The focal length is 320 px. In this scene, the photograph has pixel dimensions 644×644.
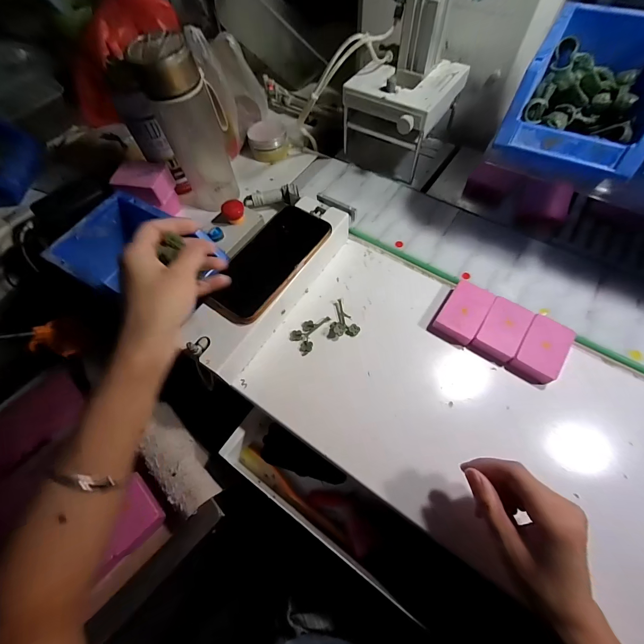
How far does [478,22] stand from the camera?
0.416 meters

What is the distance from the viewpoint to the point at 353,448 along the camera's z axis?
0.323m

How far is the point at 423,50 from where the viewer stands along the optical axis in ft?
1.342

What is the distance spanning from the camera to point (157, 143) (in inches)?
16.84

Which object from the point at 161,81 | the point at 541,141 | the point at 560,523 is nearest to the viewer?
the point at 560,523

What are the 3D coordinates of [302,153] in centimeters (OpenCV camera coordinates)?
(-3.5, -29.2, 54.9)

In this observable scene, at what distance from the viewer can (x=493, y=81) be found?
1.476 feet

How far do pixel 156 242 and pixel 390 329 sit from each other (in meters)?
0.259

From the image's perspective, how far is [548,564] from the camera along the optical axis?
21.0 cm

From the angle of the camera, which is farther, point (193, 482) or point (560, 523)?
point (193, 482)

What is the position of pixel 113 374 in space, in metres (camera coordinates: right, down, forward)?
(-0.143, 0.036, 0.217)

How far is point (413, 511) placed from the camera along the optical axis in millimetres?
293

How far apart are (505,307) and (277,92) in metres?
0.551

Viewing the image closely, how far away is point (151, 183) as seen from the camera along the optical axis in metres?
0.424

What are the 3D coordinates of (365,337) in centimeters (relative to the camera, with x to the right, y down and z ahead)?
(5.2, 1.9, 37.6)

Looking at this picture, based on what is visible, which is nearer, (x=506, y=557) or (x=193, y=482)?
(x=506, y=557)

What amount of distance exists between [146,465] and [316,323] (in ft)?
0.885

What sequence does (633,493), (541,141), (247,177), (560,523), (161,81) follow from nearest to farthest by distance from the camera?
(560,523) < (541,141) < (161,81) < (633,493) < (247,177)

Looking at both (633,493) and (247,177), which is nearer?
(633,493)

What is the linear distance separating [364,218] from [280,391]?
26.6 cm

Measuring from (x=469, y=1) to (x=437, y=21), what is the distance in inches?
2.57

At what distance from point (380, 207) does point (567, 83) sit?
0.225 m

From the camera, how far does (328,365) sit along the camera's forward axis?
364 mm
